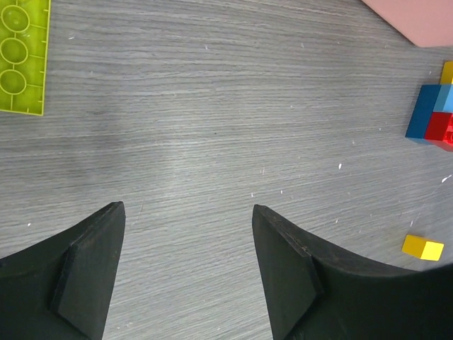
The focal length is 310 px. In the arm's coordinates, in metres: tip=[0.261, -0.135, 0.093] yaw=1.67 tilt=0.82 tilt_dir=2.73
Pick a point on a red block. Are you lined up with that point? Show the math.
Red block: at (449, 131)
Spot straight below the gripper: (136, 178)
Offset right in the picture ≈ 0.339 m
Offset up in the picture ≈ 0.028 m
Picture right, in the arm's axes = (cos(yaw), sin(yaw)) = (cos(1.67), sin(1.67)) = (-0.099, 0.995)
Picture up, in the arm's axes = (-sin(yaw), cos(yaw)) = (-0.995, -0.099)
Move = offset right × picture right + offset up × picture up = 0.339 × (-0.099, 0.995) + 0.028 × (-0.995, -0.099) = (-0.061, 0.335) m
Goal = tip + move = (0.261, -0.135) + (-0.061, 0.335) = (0.200, 0.200) m
Distance to move = √((-0.061)² + 0.335²) = 0.341 m
Lined up (within 0.02 m)? 0.341 ≥ 0.02, so no
